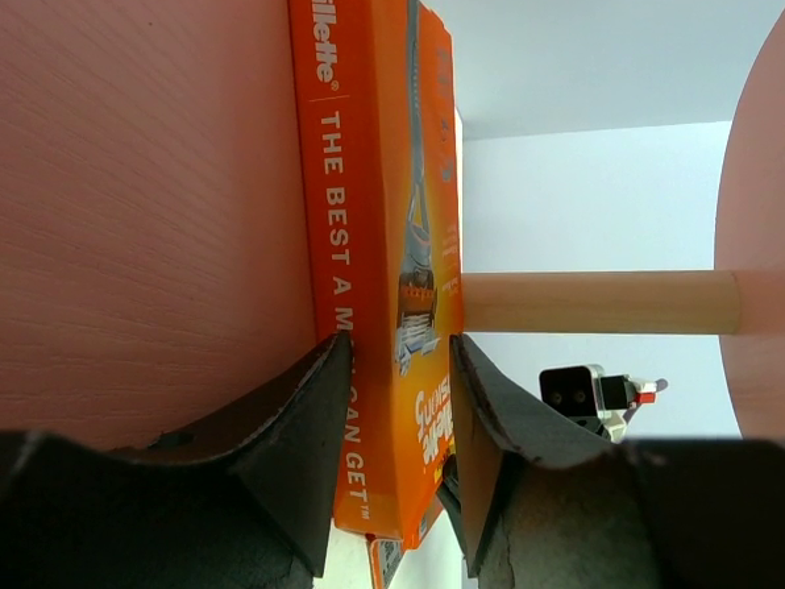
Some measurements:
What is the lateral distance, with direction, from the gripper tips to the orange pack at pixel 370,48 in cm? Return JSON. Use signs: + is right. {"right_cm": -0.9}
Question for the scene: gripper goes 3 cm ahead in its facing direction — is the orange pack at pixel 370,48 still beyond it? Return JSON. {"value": true}
